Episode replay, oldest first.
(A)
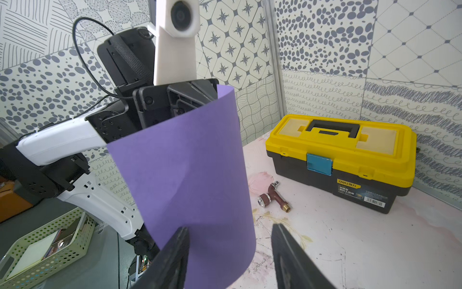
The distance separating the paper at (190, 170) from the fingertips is 43 mm.
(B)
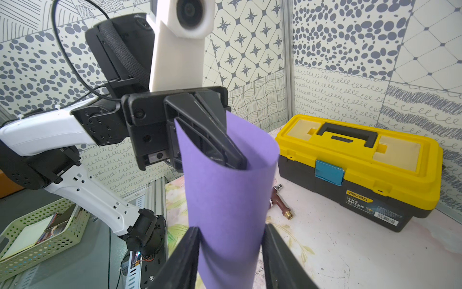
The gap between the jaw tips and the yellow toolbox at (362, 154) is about 433 mm.
